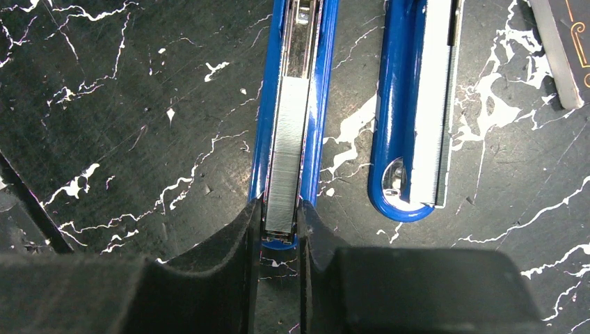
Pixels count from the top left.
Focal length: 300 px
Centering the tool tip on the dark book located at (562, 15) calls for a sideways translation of 13.5 centimeters to the right.
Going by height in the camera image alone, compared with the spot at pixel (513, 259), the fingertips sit higher.
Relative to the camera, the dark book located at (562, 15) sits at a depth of 14.2 centimeters.
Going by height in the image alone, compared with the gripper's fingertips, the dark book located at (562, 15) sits higher.
